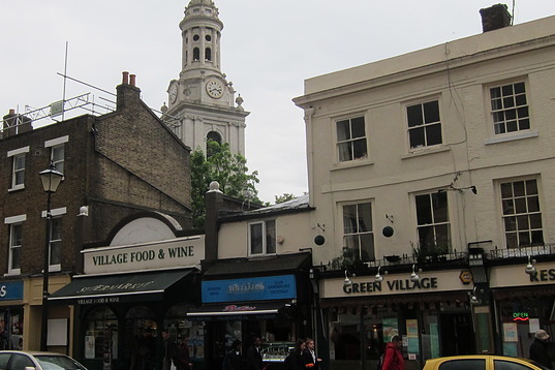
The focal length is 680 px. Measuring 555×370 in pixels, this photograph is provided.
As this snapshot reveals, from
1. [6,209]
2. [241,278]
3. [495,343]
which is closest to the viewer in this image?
[495,343]

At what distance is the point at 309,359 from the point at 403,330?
3.07 m

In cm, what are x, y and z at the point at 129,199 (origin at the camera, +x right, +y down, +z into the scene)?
(-616, 62, 2782)

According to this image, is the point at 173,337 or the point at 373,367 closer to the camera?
the point at 373,367

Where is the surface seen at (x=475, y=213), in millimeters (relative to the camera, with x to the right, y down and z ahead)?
(5024, 730, 17606)

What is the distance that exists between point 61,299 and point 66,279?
2580 millimetres

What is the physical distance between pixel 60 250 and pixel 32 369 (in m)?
11.4

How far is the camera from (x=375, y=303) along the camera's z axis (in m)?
18.0

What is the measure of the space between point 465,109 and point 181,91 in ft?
198

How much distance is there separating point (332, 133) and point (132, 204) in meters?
11.0

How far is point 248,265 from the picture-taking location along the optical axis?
20.1 metres

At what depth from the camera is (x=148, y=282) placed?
848 inches

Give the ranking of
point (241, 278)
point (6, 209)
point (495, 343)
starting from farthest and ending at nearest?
point (6, 209), point (241, 278), point (495, 343)

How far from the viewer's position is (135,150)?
28.8 m

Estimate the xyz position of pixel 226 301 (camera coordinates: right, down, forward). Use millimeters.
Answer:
(-1500, 3442, 19870)

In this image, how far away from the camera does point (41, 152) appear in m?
27.3

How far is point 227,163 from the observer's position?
5105 centimetres

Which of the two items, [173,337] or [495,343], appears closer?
[495,343]

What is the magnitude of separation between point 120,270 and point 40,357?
8.06 m

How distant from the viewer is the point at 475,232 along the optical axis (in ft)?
57.4

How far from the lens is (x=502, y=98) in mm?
18127

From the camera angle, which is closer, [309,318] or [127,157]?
[309,318]

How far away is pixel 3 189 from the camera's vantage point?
2829 cm
